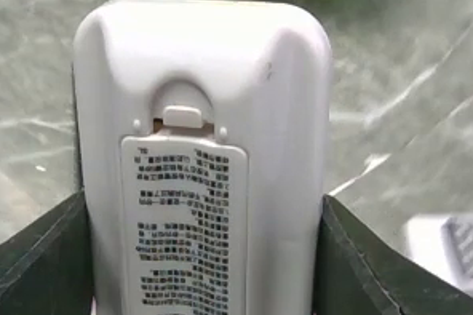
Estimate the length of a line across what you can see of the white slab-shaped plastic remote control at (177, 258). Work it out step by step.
Real span: about 4.4 cm
Opposite edges: (95, 258), (314, 258)
Span in the image = 314 - 95 = 219 px
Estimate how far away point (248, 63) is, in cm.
10.7
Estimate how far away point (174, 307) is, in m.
0.13
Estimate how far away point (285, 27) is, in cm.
10.8
